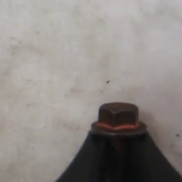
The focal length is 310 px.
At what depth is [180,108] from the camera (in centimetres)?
12.9

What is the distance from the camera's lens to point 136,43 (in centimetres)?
12.7

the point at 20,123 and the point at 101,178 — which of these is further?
the point at 20,123

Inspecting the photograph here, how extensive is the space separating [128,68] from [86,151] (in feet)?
0.14

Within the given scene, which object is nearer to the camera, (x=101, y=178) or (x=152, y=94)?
(x=101, y=178)

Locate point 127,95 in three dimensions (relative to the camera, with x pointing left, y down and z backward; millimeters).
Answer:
(-15, 2, -129)

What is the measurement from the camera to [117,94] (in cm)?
12.9

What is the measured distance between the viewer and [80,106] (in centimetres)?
12.9

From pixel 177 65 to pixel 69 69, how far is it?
0.04 m

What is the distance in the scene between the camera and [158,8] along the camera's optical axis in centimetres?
12.5

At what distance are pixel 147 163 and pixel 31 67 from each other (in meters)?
0.06

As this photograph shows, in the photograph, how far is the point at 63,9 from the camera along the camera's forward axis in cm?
12.6

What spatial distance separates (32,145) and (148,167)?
0.06m

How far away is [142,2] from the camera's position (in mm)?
125

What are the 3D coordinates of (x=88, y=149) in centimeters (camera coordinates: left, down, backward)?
(0.1, 1.8, -10.0)

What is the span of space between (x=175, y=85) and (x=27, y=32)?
6.5cm

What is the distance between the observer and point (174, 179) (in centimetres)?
8.2

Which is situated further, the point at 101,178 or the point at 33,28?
the point at 33,28

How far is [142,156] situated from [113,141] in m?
0.01

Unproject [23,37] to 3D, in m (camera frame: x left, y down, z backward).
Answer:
(0.027, -0.022, -0.127)

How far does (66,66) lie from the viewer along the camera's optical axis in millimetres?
128
